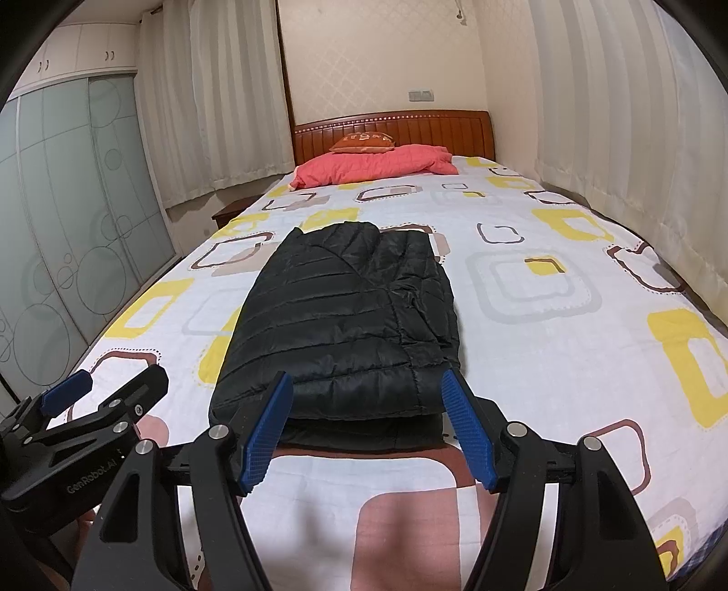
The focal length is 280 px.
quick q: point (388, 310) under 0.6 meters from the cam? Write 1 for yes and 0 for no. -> 1
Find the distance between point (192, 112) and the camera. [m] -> 1.409 meters
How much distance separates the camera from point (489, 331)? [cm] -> 36.0 centimeters
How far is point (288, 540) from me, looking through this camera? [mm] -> 171 millimeters
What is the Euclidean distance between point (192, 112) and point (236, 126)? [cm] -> 45.0 centimeters
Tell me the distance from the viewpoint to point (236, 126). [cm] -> 150.4 centimeters
